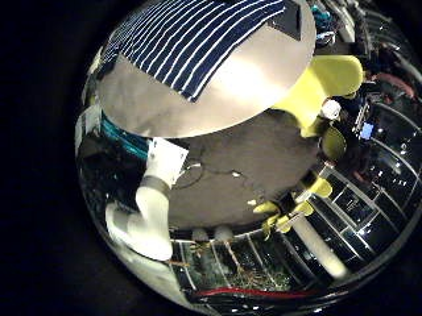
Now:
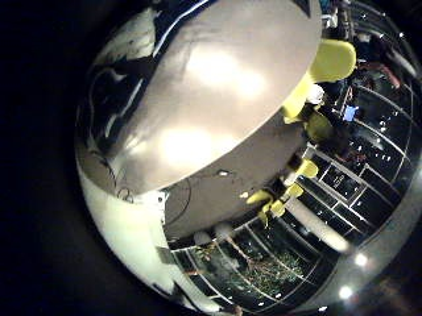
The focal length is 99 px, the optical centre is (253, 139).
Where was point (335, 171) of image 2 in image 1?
[351, 195]
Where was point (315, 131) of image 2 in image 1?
[330, 147]
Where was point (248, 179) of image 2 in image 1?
[258, 187]
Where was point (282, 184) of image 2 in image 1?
[293, 201]
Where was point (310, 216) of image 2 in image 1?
[315, 239]
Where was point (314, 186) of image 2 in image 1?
[326, 208]
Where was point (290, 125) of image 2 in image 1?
[307, 140]
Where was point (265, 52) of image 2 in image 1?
[260, 70]
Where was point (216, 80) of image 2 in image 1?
[233, 84]
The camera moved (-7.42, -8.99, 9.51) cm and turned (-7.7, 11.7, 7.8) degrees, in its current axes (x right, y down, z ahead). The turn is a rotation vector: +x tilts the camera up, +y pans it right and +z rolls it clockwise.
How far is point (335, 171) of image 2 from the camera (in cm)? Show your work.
Match in image 1: (351, 195)
Lens distortion: too large to triangulate
Estimated depth ≈ 338.0 cm
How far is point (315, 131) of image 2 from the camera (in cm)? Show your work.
Match in image 1: (330, 147)
Lens distortion: too large to triangulate
Estimated depth ≈ 111.3 cm
